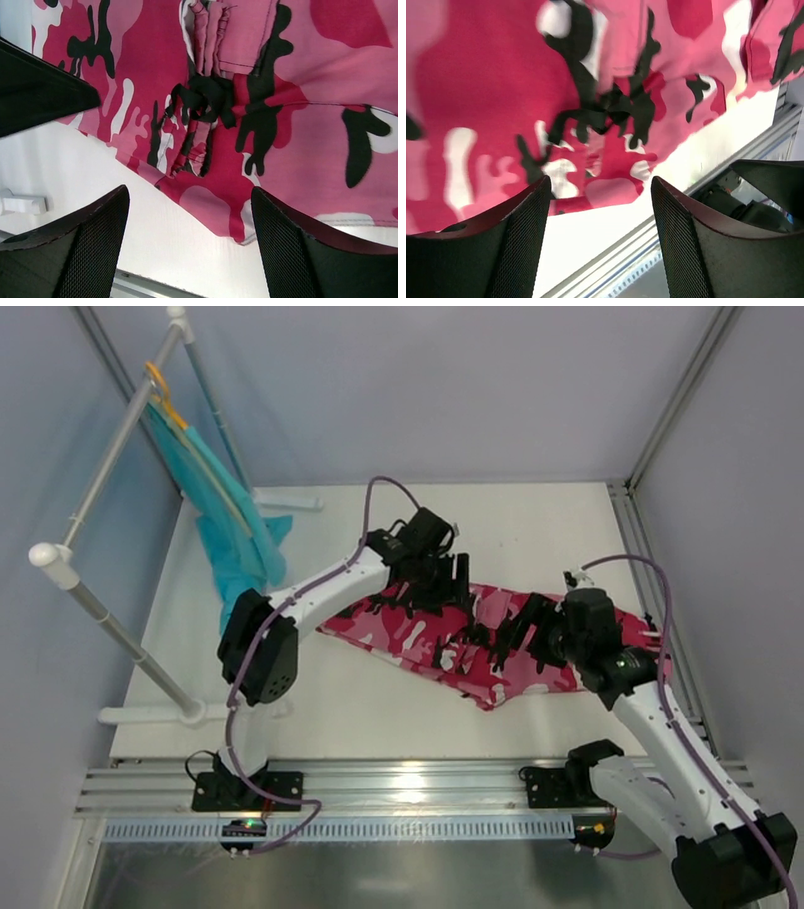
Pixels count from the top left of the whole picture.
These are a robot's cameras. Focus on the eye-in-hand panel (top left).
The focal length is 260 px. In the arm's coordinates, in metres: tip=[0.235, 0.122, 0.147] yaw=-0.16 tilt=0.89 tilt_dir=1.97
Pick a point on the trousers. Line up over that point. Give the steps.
Trousers: pixel (312, 87)
Where the gripper would land: (258, 163)
Gap right in the picture ≈ 0.044 m
Gap up in the picture ≈ 0.067 m
Picture right, in the arm's axes = (cos(yaw), sin(yaw)) = (cos(-0.16), sin(-0.16)) = (0.987, -0.159)
Picture up, in the arm's axes = (-sin(yaw), cos(yaw)) = (0.159, 0.987)
Move = gap right · picture right + gap up · picture up = 0.044 · (0.987, -0.159) + 0.067 · (0.159, 0.987) = (0.054, 0.059) m
New position = tip + move = (0.235, 0.122) + (0.054, 0.059) = (0.289, 0.181) m
Length of the move = √(0.054² + 0.059²) = 0.080 m
Already lined up (within 0.02 m)? 0.080 ≥ 0.02, so no
